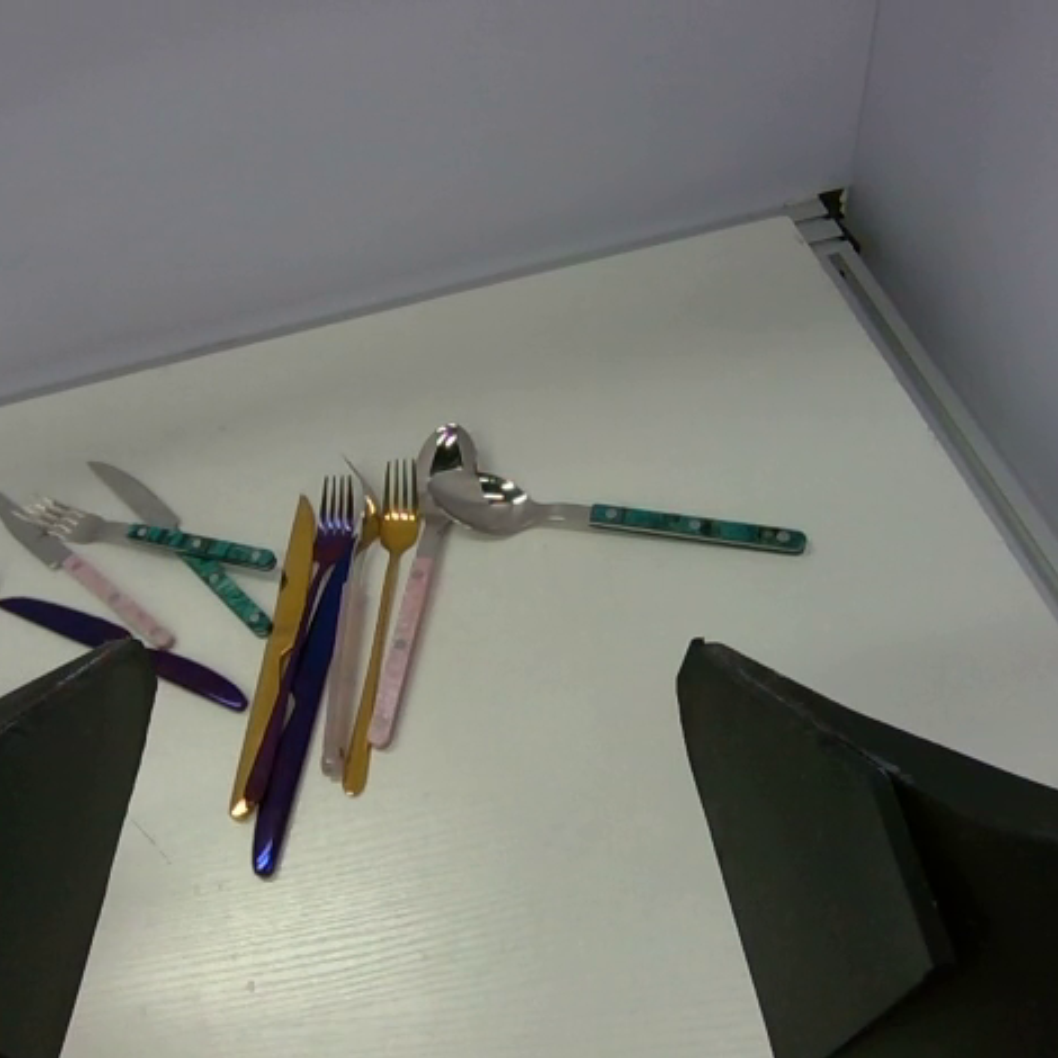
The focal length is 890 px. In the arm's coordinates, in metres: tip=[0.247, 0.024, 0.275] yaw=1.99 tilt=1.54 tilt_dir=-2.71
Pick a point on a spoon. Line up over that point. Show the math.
Spoon: pixel (485, 500)
Spot straight below the gripper: (569, 1007)
Error right in the picture: about -0.020 m
Error up in the picture: about 0.266 m
Picture right, in the arm's axes = (cos(yaw), sin(yaw)) = (cos(1.99), sin(1.99)) = (-0.407, 0.913)
Picture up, in the arm's axes = (-sin(yaw), cos(yaw)) = (-0.913, -0.407)
Move = error right * picture right + error up * picture up = -0.020 * (-0.407, 0.913) + 0.266 * (-0.913, -0.407) = (-0.235, -0.127) m
Goal = tip + move = (0.247, 0.024) + (-0.235, -0.127) = (0.012, -0.103) m
Distance to move = sqrt((-0.235)^2 + (-0.127)^2) = 0.267 m
Lined up before the move (within 0.02 m)? 0.267 >= 0.02, so no
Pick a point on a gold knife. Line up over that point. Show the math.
Gold knife: pixel (305, 527)
Spot straight below the gripper: (569, 1007)
Error right in the picture: about -0.136 m
Error up in the picture: about 0.277 m
Picture right, in the arm's axes = (cos(yaw), sin(yaw)) = (cos(1.99), sin(1.99)) = (-0.407, 0.913)
Picture up, in the arm's axes = (-sin(yaw), cos(yaw)) = (-0.913, -0.407)
Move = error right * picture right + error up * picture up = -0.136 * (-0.407, 0.913) + 0.277 * (-0.913, -0.407) = (-0.198, -0.237) m
Goal = tip + move = (0.247, 0.024) + (-0.198, -0.237) = (0.049, -0.213) m
Distance to move = sqrt((-0.198)^2 + (-0.237)^2) = 0.309 m
Lined up before the move (within 0.02 m)? 0.309 >= 0.02, so no
